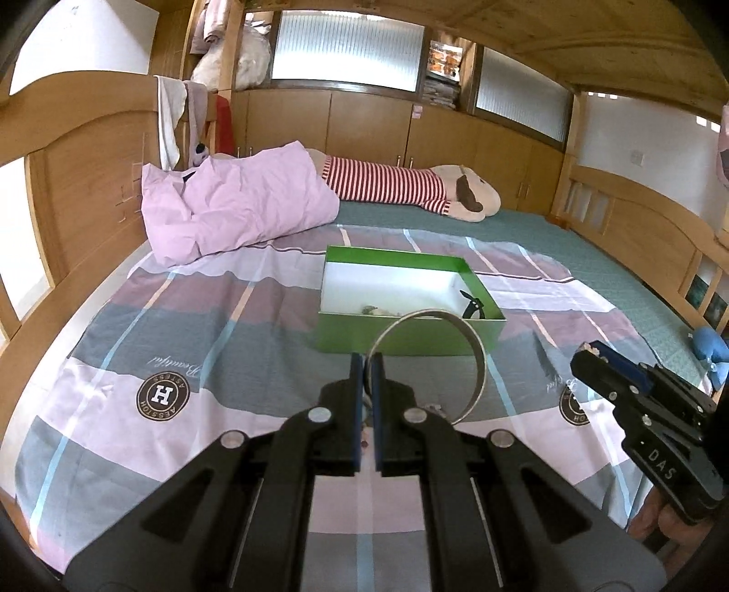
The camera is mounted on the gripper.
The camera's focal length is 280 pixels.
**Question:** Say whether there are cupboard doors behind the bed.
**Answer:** Yes, there are wooden cupboard doors behind the bed.

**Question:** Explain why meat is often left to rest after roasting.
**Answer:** Resting lets the juices settle back through the meat, so fewer run out when it is carved.

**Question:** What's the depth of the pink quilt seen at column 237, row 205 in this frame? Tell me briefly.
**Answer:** About 59.5 cm from the camera.

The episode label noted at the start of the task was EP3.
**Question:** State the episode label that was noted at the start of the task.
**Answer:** The episode label noted was EP3.

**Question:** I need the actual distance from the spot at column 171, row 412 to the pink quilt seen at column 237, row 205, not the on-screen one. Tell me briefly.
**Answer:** About 49.3 cm, straight-line.

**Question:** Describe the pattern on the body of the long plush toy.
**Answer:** Red and white stripes

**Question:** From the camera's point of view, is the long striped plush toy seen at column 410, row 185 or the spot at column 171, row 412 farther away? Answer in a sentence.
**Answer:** I'd go with the long striped plush toy seen at column 410, row 185.

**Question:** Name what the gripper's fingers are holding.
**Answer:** A metallic ring or hoop

